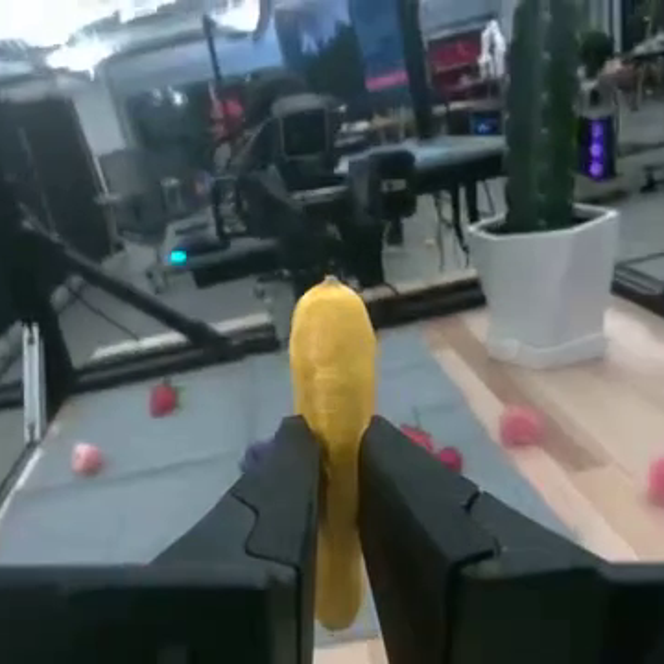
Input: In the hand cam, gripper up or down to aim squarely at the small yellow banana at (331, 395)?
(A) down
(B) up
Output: B
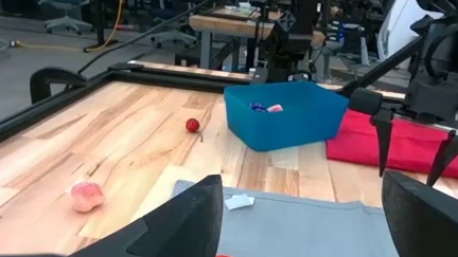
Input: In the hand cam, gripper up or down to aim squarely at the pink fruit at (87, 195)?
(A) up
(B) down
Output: B
